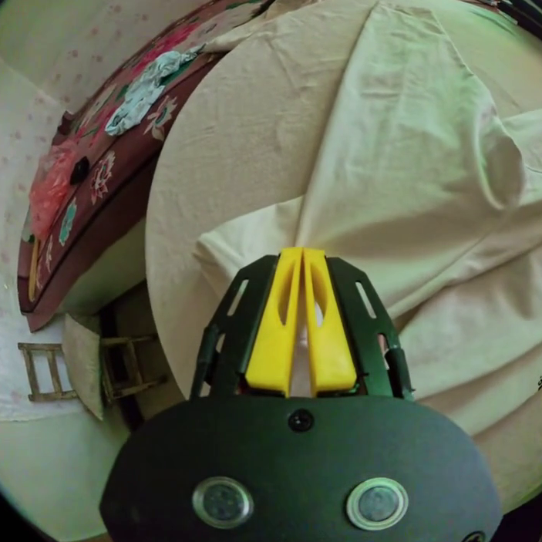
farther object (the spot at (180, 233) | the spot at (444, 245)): The spot at (180, 233).
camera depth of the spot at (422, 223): 13.4 cm.
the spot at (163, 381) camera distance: 115.4 cm.
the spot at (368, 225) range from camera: 14.8 cm.
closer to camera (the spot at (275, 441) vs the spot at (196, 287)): The spot at (275, 441).
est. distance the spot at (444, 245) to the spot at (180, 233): 25.5 cm.
